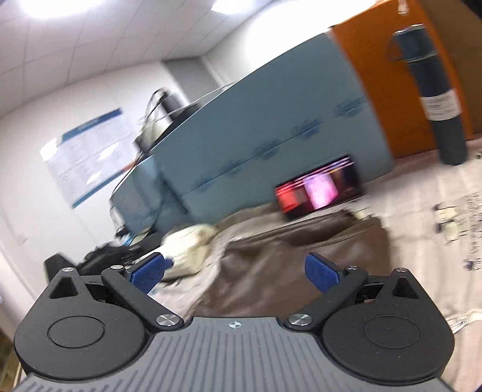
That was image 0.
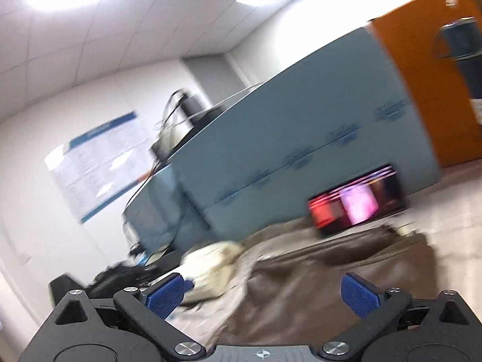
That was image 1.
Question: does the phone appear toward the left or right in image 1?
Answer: Right

